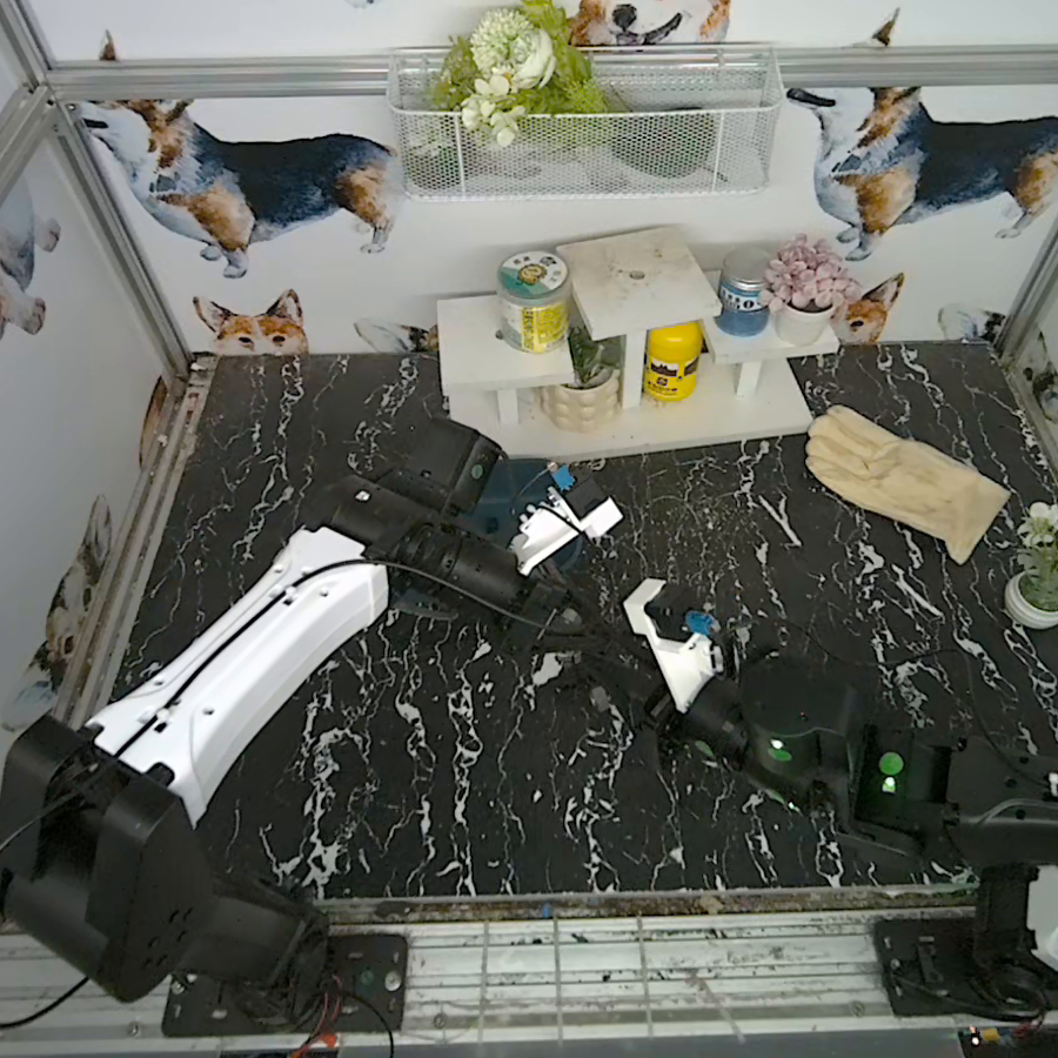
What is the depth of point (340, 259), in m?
1.144
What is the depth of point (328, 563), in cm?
53.8
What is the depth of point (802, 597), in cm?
99.6
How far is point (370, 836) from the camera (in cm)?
83.5
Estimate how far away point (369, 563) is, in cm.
54.7
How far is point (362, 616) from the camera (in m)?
0.549
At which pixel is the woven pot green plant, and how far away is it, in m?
(589, 402), 1.081 m
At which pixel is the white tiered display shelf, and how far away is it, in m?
(638, 361), 1.098 m
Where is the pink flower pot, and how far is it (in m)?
(804, 287), 0.946 m
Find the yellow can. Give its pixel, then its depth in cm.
(675, 352), 109.5 cm
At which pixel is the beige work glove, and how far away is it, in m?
(930, 493), 1.084 m
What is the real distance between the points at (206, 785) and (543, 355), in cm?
64.5
